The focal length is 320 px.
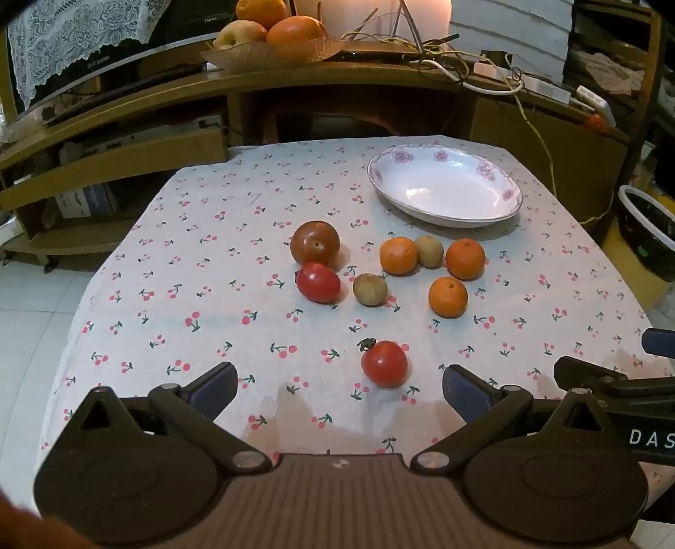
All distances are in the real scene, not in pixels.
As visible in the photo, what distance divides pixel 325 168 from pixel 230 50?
225 mm

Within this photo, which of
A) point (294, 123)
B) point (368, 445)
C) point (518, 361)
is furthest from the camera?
point (294, 123)

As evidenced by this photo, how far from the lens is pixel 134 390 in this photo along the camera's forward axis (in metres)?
0.183

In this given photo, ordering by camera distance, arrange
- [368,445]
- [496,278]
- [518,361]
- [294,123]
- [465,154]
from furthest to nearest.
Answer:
[294,123] → [465,154] → [496,278] → [518,361] → [368,445]

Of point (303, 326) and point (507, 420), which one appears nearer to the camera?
point (507, 420)

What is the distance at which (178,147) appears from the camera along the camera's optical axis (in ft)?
1.342

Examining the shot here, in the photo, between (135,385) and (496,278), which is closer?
(135,385)

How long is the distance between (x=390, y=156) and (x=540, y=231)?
8.15 inches

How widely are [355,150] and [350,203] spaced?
0.494ft

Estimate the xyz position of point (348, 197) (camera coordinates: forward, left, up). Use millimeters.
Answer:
(349, -10, 108)

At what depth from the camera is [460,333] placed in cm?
22.4

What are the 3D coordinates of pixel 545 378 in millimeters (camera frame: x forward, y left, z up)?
(192, -154, -64)

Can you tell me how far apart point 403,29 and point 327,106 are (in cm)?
36.4

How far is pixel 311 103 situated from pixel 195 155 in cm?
22.7

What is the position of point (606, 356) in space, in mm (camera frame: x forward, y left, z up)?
(196, -232, -56)

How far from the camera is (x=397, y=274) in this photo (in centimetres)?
26.8

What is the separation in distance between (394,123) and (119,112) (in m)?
0.473

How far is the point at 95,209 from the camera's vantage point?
1.884ft

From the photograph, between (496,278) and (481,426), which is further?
(496,278)

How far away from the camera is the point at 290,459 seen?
0.198ft

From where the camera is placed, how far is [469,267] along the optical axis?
0.249m

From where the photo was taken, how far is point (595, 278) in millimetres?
257

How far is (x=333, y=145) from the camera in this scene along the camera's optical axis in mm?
455
